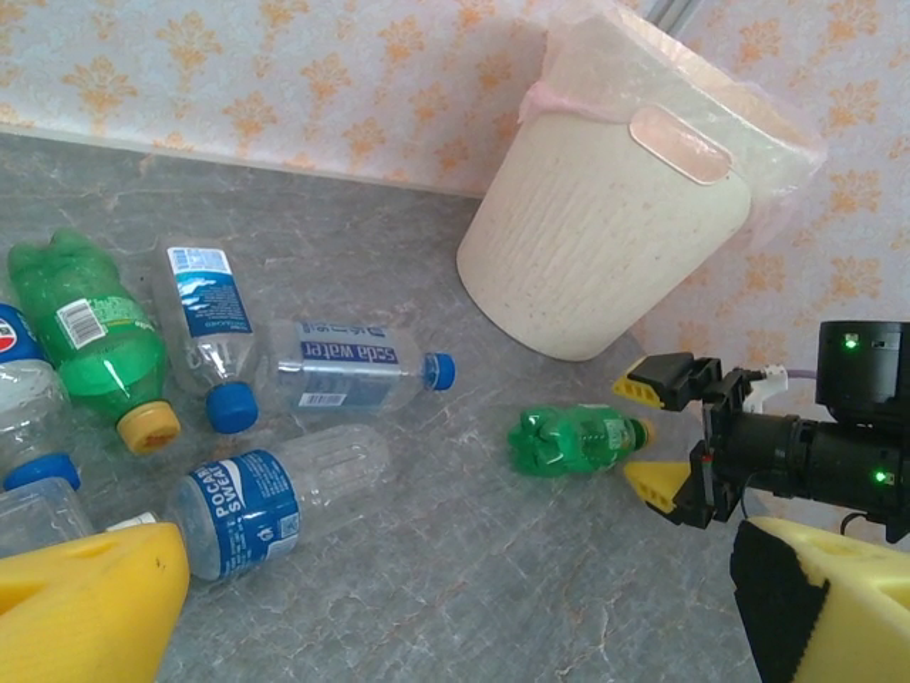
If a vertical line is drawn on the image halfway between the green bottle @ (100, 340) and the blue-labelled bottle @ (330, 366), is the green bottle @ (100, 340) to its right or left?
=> Left.
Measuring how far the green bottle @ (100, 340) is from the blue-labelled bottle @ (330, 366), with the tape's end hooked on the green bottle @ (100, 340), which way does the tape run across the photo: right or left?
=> Right.
